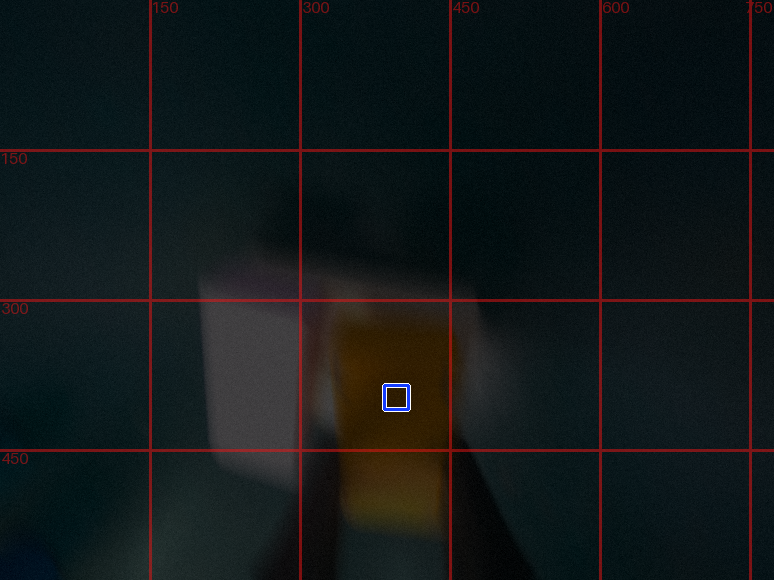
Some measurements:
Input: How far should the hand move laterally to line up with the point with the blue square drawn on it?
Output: 0.004 m right
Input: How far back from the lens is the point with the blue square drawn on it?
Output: 0.072 m
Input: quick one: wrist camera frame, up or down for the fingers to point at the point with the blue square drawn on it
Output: up
